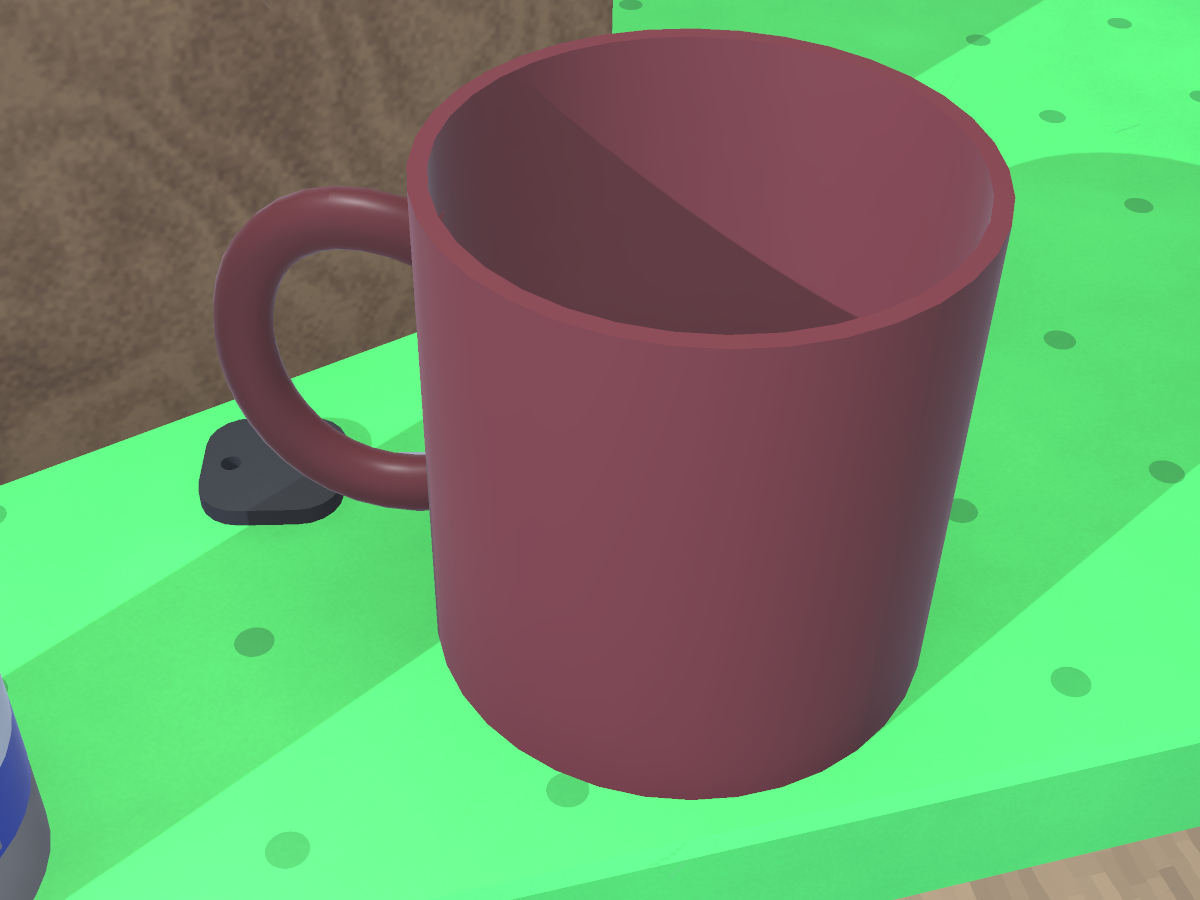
how far is it the surface at column 216, row 391 to the mug at pixel column 657, row 470 -> Straight line: 146 mm.
Depth reading at the mug at pixel column 657, row 470? -> Maybe 219 mm.
So how far is the surface at column 673, row 23 from the surface at column 945, row 101? -> It comes to 233 mm.
